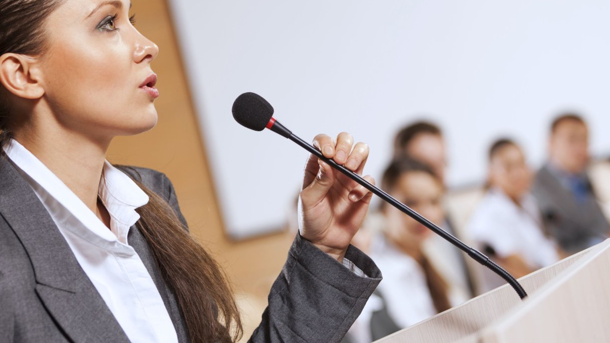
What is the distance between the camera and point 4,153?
90cm

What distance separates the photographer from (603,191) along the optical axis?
139 inches

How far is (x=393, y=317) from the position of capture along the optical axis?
2.60 m

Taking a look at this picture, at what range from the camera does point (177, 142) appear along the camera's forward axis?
370 centimetres

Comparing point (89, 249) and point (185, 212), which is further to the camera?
point (185, 212)

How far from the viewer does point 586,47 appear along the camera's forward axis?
352cm

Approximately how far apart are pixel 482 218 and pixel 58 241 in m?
2.62

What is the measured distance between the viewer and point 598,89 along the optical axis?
3.51m

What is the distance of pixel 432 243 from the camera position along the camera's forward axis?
3108mm

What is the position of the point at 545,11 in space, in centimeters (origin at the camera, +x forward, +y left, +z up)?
(354, -120, 80)

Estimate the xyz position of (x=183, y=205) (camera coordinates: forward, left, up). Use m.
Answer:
(3.73, 0.65, -0.18)

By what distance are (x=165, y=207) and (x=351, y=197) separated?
0.29 meters

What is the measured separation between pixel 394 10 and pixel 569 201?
1274 millimetres

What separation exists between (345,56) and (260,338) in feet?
9.22

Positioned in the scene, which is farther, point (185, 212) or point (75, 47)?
point (185, 212)

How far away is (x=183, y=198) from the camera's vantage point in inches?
146

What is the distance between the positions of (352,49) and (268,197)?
89cm

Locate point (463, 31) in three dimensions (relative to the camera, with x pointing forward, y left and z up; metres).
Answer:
(3.57, -0.80, 0.71)

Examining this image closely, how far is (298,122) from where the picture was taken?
11.8ft

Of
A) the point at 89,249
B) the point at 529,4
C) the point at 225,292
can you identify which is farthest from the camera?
the point at 529,4

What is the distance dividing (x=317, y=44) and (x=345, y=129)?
18.8 inches

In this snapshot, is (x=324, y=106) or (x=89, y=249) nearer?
(x=89, y=249)

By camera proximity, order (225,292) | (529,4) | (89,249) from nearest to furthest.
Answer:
(89,249) < (225,292) < (529,4)
